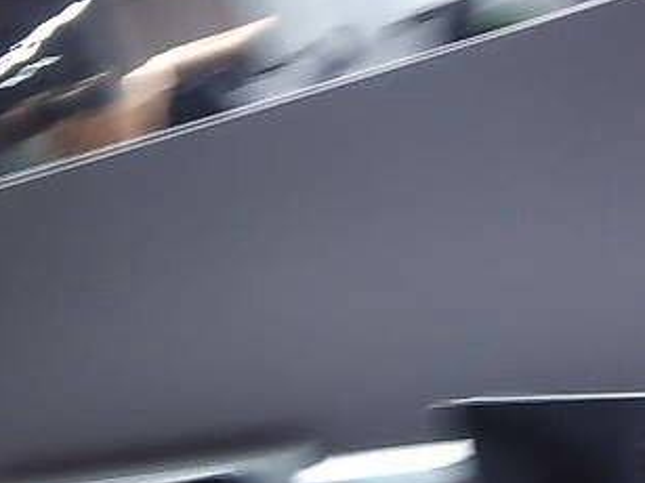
Which object has the greater depth, the spot at (391,229) or the spot at (557,433)? -> The spot at (391,229).
What's the distance to the spot at (122,295) from the camera position in cm? Round it. -> 85 cm.
How far back from the lens is the spot at (7,416) in cm? Round it. -> 93 cm.
How much is the distance from the spot at (391,229) to the spot at (7,416) in cm? Round it. -> 44 cm.
Please compute the straight-line distance between the spot at (557,433) and the spot at (209,145). (in cm) Round it. -> 49 cm.
how much behind the spot at (209,145) is the spot at (146,47)
(in cm) Round it. -> 492 cm.
At what distance from the camera does the spot at (528,59) appear in cm? Round it. -> 70 cm.
